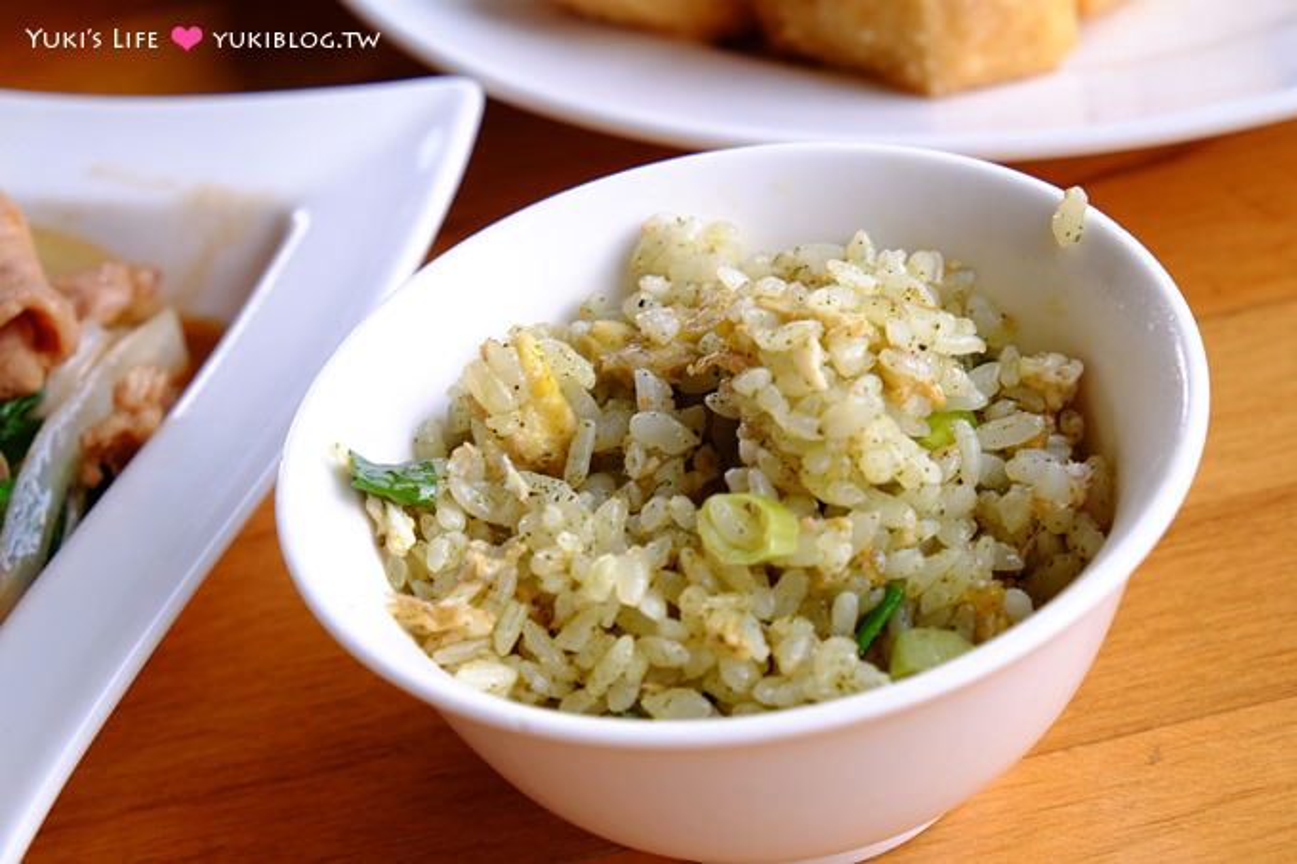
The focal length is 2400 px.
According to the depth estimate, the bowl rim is 266 mm from the camera.
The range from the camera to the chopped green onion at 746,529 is 294 mm.
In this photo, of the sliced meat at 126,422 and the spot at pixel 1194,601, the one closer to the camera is the spot at pixel 1194,601.
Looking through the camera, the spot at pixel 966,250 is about 331 mm away.
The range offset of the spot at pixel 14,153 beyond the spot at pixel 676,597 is 169 mm.
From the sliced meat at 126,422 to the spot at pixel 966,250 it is 155 mm.
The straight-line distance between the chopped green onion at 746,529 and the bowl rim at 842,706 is 35 mm.
